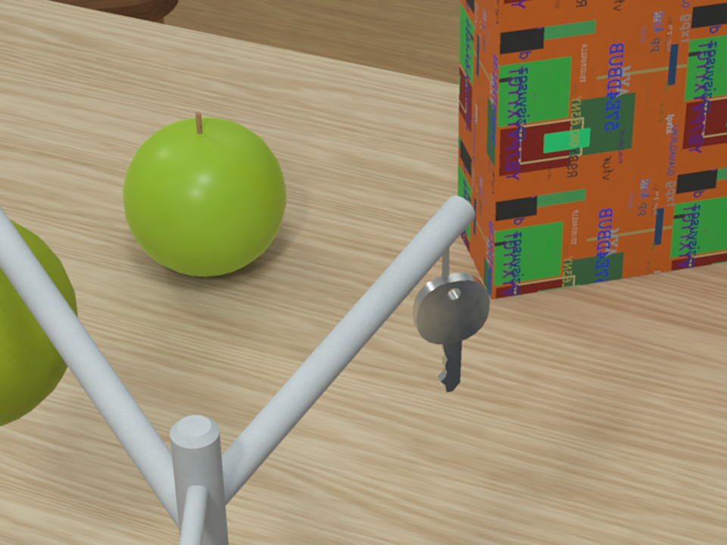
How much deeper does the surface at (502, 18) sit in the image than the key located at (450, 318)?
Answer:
23.1 centimeters
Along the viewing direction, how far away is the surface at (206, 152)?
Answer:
86.9 centimeters
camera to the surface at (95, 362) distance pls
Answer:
52.3 centimeters
